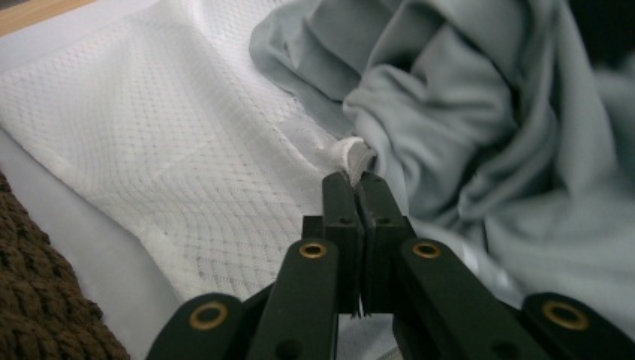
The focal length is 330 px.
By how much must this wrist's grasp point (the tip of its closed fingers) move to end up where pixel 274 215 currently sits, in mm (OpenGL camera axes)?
(-33, -12, -61)

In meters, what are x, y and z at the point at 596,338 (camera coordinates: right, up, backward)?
(0.043, -0.024, -0.050)

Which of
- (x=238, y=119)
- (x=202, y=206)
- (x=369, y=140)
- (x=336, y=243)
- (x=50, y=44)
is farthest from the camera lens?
(x=50, y=44)

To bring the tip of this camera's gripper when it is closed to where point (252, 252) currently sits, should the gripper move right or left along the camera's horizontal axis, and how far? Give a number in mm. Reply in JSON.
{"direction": "left", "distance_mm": 43}

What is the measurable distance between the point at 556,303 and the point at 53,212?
22.7 cm

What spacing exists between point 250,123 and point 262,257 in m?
0.089

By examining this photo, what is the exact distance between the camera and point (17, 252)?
0.136 meters

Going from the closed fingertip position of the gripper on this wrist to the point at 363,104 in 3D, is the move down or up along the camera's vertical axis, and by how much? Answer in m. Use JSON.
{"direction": "up", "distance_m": 0.037}

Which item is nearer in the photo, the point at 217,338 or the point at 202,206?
the point at 217,338

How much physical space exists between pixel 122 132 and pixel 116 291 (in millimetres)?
103

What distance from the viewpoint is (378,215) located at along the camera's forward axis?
0.255 feet

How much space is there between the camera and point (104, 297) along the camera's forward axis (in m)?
0.154

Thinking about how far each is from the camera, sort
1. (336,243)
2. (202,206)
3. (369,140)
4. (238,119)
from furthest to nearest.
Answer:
1. (238,119)
2. (202,206)
3. (369,140)
4. (336,243)

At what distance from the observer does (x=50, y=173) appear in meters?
0.196

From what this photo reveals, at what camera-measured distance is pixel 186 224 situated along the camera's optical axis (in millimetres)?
171

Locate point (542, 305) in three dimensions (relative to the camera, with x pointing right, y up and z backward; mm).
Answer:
(40, -22, -56)

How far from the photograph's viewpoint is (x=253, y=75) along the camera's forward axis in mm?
242

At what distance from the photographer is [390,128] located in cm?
12.0

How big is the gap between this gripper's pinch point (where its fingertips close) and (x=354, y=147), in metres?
0.018

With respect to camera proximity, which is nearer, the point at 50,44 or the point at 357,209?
the point at 357,209

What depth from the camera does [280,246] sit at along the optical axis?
0.165 metres

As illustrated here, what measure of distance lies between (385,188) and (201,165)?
0.445 ft

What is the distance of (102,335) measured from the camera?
0.443 ft

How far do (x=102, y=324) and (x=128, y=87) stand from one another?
16.9cm

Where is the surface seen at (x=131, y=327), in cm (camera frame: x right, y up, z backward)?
(-8.4, -6.8, -14.7)

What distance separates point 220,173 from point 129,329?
0.292 ft
